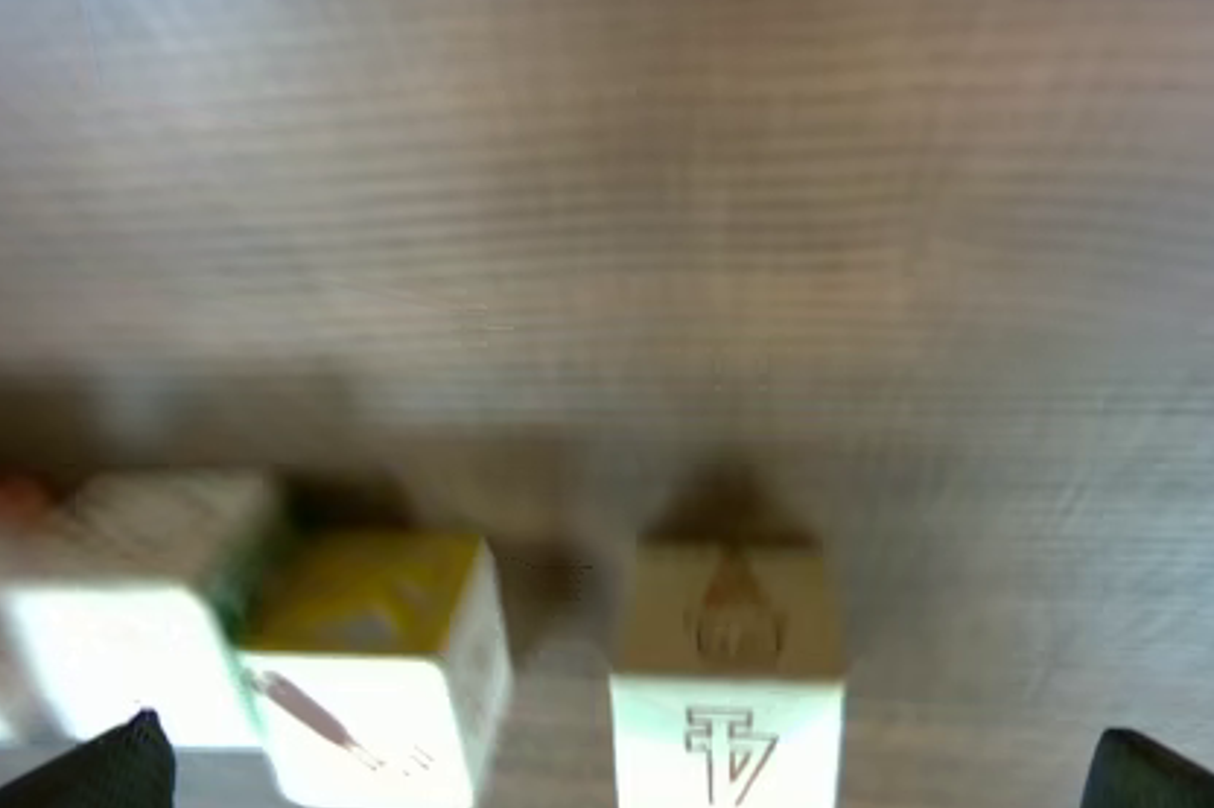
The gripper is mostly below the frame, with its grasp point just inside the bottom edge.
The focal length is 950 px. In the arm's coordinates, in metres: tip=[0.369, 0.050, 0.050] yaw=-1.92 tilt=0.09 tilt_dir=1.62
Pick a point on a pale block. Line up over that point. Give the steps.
Pale block: pixel (731, 634)
Where the gripper would land: (659, 483)
Gap right in the image ~ 0.011 m
Gap up in the image ~ -0.013 m
Image right, in the arm's axes = (cos(yaw), sin(yaw)) = (cos(-1.92), sin(-1.92)) = (-0.342, -0.940)
Image up, in the arm's axes = (-sin(yaw), cos(yaw)) = (0.940, -0.342)
Move = gap right * image right + gap up * image up = 0.011 * (-0.342, -0.940) + (-0.013) * (0.940, -0.342) = (-0.016, -0.006) m
Target = tip + move = (0.369, 0.050) + (-0.016, -0.006) = (0.353, 0.044) m
Length of the move = sqrt((-0.016)**2 + (-0.006)**2) = 0.017 m
Already lined up (within 0.02 m)? 0.017 < 0.02, so yes
